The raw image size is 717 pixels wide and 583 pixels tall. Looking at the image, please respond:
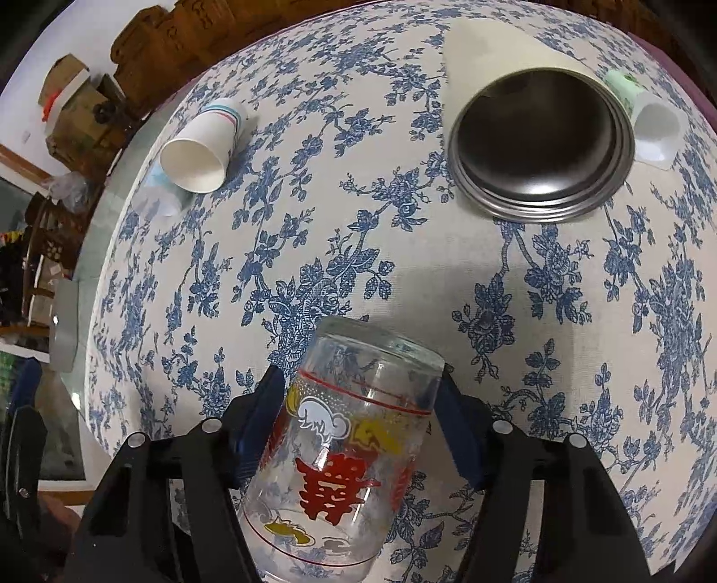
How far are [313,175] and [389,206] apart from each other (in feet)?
0.222

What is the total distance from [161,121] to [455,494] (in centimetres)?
82.8

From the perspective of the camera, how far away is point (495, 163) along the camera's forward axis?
11.6 centimetres

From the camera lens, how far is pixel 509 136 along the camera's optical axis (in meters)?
0.110

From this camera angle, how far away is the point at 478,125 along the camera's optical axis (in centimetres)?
11.0

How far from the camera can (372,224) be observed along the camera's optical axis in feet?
0.509

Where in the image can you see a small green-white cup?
(645, 112)

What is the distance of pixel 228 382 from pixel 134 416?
0.530 feet

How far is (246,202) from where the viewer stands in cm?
19.9

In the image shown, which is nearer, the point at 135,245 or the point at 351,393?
the point at 351,393

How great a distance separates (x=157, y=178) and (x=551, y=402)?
34.5 cm

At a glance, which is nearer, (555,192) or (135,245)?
(555,192)

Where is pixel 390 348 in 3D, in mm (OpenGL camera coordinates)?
(10, -14, -86)

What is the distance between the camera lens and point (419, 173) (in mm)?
154

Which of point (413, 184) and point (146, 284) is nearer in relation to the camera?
point (413, 184)

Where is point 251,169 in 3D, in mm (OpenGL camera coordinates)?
(-92, 117, -210)

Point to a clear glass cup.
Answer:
[345, 444]

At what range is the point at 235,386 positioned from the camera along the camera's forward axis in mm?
159

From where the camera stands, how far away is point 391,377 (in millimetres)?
83
